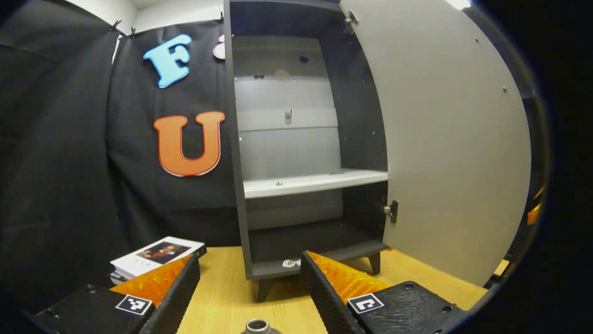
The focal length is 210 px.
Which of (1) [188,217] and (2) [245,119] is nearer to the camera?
(2) [245,119]

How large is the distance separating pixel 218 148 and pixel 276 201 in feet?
1.12

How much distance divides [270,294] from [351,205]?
384 millimetres

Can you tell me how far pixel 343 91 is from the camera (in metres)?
0.60

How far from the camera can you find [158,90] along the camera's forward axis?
691mm

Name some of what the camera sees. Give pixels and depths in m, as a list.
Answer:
- grey cabinet [293, 128]: 0.643 m

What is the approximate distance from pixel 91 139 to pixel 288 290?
3.090ft

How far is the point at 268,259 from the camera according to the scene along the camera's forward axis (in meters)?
0.42

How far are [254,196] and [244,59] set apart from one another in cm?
55.7

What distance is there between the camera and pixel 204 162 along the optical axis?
0.73 meters

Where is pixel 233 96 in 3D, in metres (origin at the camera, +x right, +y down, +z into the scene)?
(-0.108, -0.144, 0.327)

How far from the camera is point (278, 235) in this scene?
1.849ft

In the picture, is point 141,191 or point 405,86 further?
point 141,191

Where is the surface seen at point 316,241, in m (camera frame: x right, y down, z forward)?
(0.060, 0.223, 0.504)

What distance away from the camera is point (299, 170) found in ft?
2.13

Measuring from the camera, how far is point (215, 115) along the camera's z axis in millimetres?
758

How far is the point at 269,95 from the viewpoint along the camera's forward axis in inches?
24.52

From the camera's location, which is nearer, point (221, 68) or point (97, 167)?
point (97, 167)
